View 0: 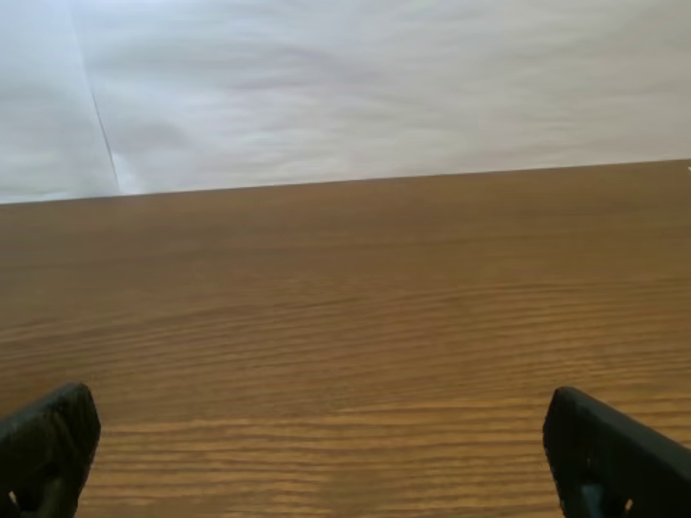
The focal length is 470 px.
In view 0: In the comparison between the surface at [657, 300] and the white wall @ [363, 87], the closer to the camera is the surface at [657, 300].
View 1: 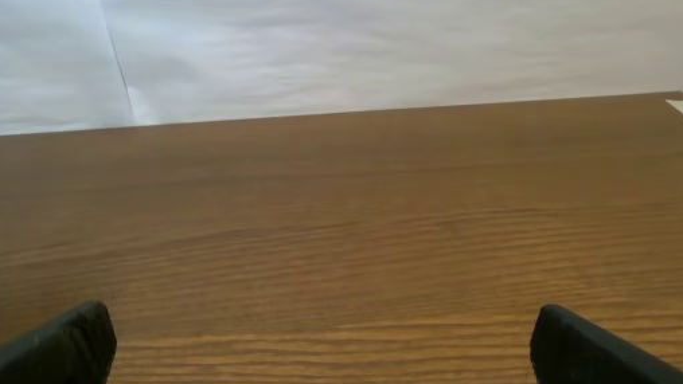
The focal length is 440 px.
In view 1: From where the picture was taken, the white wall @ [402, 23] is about 573 mm away.
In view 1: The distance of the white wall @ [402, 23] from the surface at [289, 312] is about 412 mm.
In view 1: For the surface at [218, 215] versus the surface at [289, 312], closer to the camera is the surface at [289, 312].
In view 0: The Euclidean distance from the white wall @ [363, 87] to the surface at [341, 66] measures 36 mm.
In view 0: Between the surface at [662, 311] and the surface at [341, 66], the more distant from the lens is the surface at [341, 66].
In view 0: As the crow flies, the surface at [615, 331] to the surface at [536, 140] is 337 mm.
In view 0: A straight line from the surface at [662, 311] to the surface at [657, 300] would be 16 mm long.
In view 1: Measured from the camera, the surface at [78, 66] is 564 mm away.
